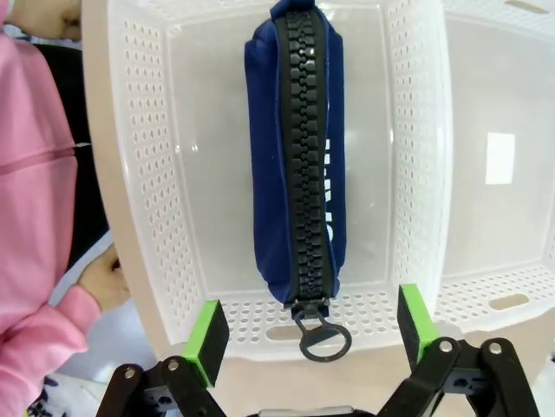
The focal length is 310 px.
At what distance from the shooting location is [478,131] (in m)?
0.245

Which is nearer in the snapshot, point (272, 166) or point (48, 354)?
point (272, 166)

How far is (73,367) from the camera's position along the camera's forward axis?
1.666 metres

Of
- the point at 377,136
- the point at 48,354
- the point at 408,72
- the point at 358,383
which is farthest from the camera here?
the point at 358,383

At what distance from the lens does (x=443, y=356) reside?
0.084m

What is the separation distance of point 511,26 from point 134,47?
0.336 meters

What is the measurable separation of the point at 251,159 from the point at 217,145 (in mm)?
31

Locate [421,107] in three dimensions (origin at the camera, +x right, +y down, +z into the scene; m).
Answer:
(0.100, -0.075, 0.197)

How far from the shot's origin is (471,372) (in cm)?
8.1

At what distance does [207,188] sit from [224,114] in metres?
0.065

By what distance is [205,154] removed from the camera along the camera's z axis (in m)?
0.259

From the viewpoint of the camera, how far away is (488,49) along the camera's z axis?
8.59 inches

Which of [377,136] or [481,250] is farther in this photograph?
[481,250]

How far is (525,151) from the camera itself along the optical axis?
248 mm

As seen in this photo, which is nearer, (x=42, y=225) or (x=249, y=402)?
(x=42, y=225)

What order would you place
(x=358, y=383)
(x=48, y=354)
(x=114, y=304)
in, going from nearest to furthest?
(x=48, y=354) → (x=358, y=383) → (x=114, y=304)

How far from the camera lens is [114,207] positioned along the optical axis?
0.281m

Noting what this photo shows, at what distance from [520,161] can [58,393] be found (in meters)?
3.014

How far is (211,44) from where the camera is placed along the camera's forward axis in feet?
0.754

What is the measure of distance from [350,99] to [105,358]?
6.529 ft

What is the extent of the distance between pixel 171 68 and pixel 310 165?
0.157 metres

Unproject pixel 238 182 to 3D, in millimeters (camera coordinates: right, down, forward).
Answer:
(-34, -26, 267)

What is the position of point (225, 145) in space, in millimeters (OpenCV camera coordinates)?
(-45, -57, 257)
